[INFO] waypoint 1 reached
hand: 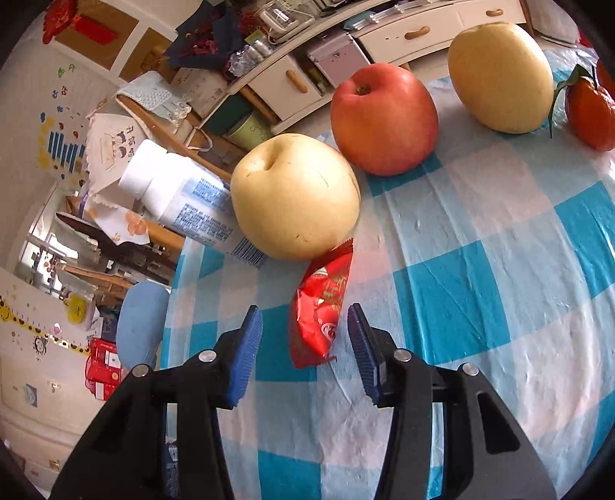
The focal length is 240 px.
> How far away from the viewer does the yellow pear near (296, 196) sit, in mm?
119
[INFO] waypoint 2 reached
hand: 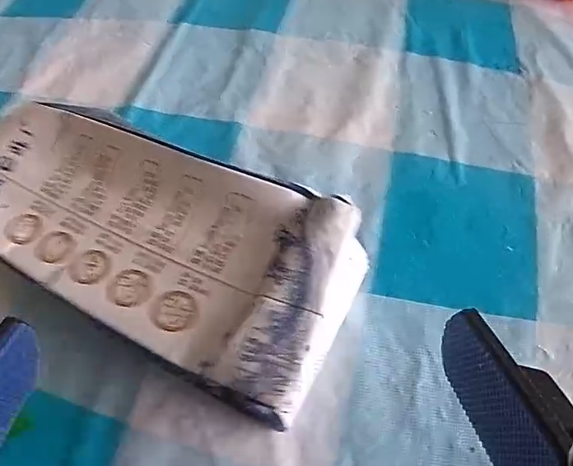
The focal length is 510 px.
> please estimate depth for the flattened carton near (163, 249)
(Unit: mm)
132
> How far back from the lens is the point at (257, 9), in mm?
226
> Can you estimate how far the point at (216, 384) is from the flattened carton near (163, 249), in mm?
41
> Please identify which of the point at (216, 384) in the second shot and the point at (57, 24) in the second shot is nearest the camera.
point at (216, 384) in the second shot
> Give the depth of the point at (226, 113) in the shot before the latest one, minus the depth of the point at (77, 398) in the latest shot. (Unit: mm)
948
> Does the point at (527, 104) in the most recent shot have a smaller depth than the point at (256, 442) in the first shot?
No
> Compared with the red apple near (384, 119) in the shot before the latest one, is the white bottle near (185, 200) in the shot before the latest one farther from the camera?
Yes
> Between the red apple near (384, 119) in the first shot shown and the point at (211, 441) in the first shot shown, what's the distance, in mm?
156
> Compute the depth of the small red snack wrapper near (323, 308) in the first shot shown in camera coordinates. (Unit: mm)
121
